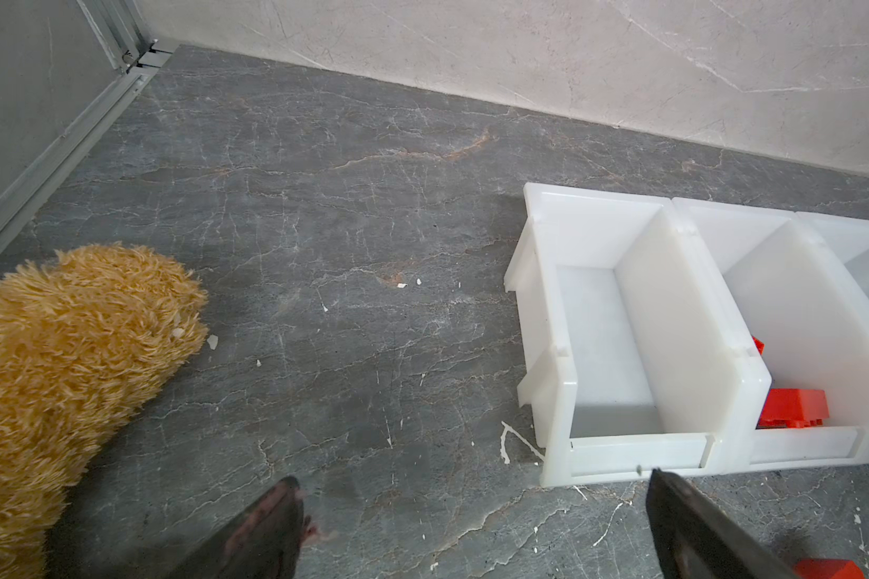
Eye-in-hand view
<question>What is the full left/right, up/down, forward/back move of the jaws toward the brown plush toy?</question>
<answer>left 17 centimeters, up 1 centimeter, forward 7 centimeters</answer>
